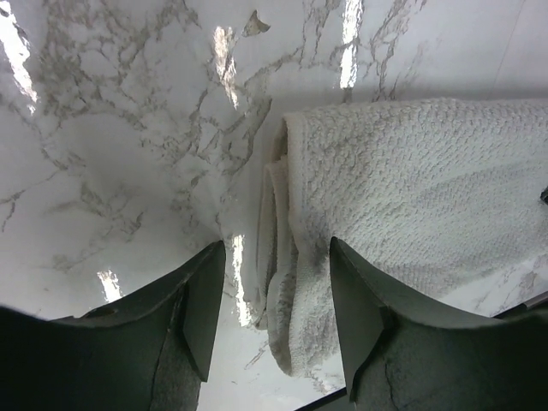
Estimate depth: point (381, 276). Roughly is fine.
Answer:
~4 inches
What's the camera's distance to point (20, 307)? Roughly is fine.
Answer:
~5 inches
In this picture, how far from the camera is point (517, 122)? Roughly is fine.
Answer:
~6 inches
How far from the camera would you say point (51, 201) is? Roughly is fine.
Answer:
~4 inches
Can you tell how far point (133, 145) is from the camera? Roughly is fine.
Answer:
~4 inches
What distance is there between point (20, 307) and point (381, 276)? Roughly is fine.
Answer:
~5 inches
